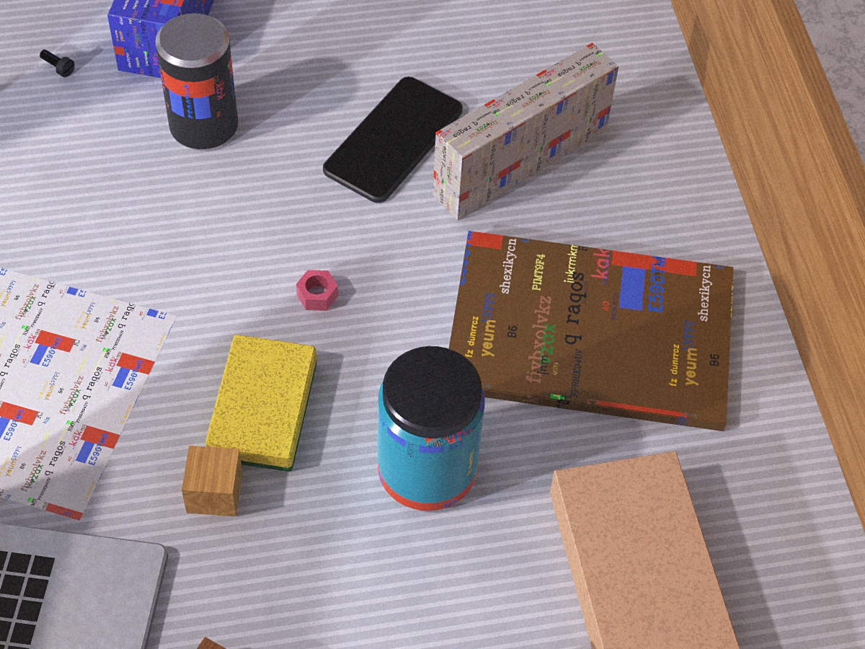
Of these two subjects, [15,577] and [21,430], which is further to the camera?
[21,430]

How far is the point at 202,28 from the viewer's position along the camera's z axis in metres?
1.401

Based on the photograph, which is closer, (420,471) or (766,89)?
(420,471)

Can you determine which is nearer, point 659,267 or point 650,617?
point 650,617

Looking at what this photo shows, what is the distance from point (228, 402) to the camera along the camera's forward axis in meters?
1.298

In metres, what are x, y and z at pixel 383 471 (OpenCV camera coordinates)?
(-0.040, 0.120, 1.262)

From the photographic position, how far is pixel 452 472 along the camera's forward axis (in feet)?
4.017

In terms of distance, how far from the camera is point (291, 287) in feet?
4.581

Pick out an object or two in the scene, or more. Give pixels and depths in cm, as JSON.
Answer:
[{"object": "jar", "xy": [429, 427], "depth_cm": 116.7}, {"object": "sponge", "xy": [263, 401], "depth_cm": 130.0}]

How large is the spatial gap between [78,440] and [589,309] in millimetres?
456

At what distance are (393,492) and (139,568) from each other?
211mm

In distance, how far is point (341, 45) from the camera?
5.123 feet

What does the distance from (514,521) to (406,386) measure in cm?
16.9

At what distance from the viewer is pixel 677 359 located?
53.26 inches

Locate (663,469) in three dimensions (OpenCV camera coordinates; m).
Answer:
(0.188, 0.118, 1.262)

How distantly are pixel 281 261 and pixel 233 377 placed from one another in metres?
0.146

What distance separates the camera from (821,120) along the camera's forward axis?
1.259 meters

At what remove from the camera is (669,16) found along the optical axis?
159.9cm
